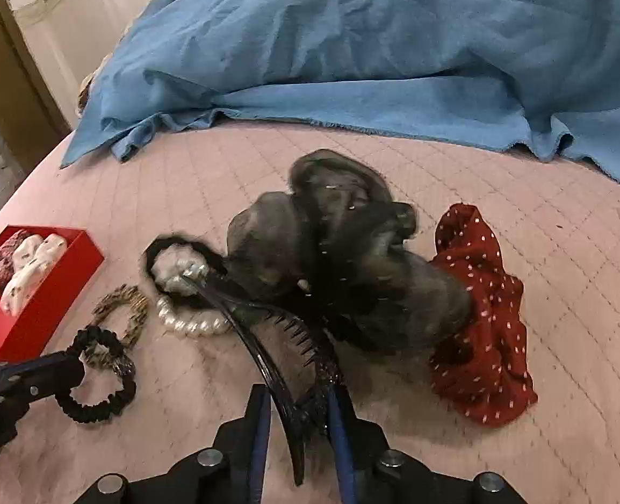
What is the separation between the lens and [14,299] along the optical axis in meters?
0.19

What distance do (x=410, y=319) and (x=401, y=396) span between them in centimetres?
5.1

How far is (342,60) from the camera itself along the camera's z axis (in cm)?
33.4

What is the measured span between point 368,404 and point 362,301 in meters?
0.06

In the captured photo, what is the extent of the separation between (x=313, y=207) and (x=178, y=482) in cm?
9.9

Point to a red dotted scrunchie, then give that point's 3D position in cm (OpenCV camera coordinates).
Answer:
(479, 325), at (6.4, 2.5, 11.0)

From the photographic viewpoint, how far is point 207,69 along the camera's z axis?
381 millimetres

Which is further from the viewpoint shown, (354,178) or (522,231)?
(522,231)

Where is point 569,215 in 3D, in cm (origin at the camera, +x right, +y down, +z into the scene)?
(20.3, -3.9, 20.0)

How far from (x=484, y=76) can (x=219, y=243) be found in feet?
1.07

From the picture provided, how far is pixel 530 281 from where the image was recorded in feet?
0.55

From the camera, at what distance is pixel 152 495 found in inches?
2.23

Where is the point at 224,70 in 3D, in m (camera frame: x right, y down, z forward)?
(-0.106, -0.244, 0.379)

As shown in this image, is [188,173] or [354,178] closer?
[354,178]

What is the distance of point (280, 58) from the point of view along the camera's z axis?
0.35 meters

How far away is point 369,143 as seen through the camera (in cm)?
30.3

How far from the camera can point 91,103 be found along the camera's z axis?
484 millimetres

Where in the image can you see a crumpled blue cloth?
(409, 45)

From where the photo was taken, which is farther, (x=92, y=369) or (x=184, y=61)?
(x=184, y=61)

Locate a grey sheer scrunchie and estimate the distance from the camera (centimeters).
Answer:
(344, 260), 11.4 centimeters
